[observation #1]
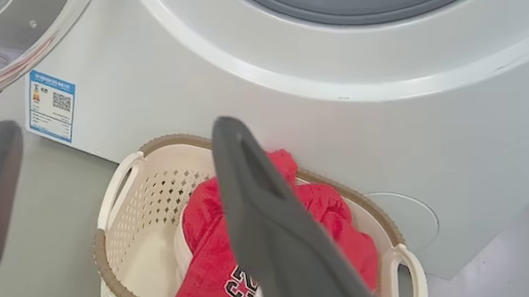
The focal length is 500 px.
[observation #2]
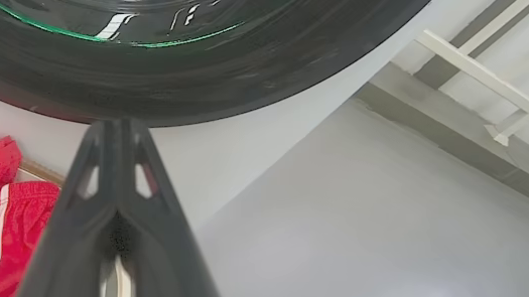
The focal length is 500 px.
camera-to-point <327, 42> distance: 39.5 cm.
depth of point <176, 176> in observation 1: 60.7 cm.
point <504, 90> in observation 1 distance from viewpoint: 53.0 cm.
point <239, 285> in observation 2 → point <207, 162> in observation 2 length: 30.6 cm.
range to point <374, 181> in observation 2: 129.5 cm.
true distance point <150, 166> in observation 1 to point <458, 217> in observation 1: 34.4 cm.
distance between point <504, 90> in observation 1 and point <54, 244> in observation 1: 50.7 cm.
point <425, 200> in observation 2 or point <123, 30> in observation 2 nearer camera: Point <123, 30> in observation 2.
